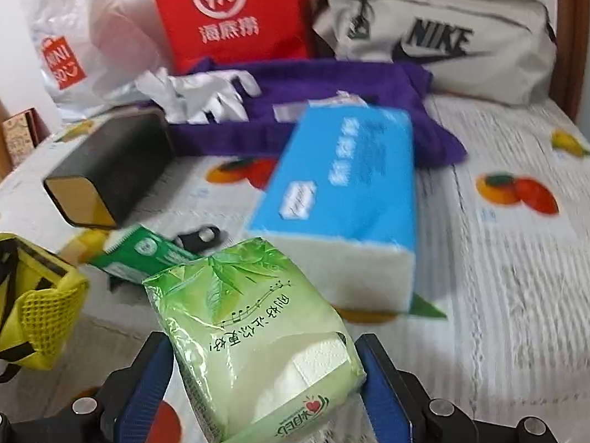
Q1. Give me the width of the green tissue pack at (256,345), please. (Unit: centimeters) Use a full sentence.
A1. The estimated width of the green tissue pack at (256,345) is 5 cm.

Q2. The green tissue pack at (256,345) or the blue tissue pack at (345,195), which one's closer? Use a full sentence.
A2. Weighing the blue tissue pack at (345,195) against the green tissue pack at (256,345) for camera distance, the nearer is the green tissue pack.

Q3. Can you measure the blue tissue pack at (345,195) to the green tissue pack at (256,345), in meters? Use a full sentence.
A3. The distance separating the blue tissue pack at (345,195) and the green tissue pack at (256,345) is roughly 0.10 m.

